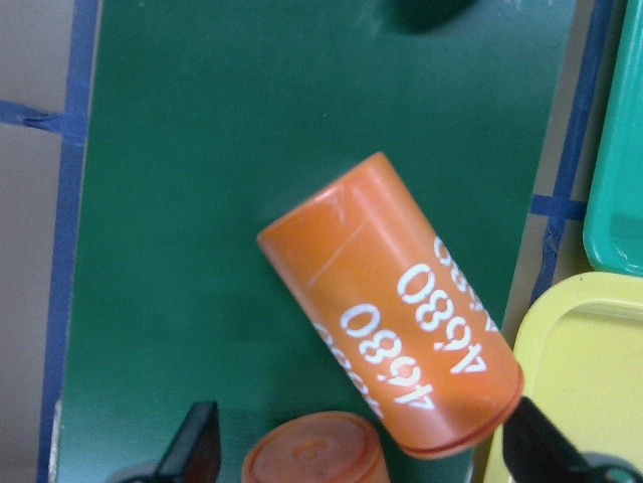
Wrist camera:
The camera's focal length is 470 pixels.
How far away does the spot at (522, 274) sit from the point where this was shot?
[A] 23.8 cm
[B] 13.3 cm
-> [A]
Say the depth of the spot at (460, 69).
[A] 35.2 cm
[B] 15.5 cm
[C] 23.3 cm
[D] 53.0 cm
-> [B]
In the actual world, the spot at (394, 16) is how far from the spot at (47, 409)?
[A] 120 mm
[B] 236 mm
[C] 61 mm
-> [B]
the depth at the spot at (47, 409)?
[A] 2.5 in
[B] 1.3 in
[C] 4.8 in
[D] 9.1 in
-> [D]
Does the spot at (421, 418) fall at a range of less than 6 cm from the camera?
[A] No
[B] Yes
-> [A]
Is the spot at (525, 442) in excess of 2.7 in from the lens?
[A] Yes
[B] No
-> [A]
